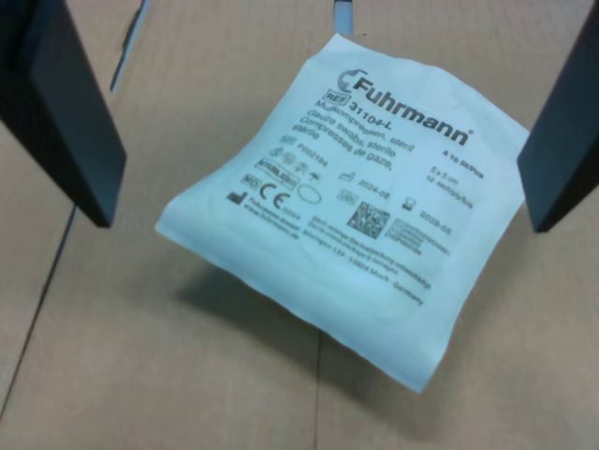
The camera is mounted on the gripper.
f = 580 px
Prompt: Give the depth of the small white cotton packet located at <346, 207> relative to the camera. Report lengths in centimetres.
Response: 14.4 centimeters

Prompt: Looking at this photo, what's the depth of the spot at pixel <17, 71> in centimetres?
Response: 8.1 centimeters

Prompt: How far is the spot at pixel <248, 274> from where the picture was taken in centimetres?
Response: 13.7 centimeters

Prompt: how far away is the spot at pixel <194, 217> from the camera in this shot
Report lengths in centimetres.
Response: 14.1 centimeters

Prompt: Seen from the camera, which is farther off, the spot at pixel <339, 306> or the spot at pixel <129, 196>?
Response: the spot at pixel <129, 196>

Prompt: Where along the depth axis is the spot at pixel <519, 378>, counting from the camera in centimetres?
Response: 14.8 centimeters

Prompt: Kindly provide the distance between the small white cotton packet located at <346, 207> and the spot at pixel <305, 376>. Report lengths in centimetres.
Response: 4.3 centimeters

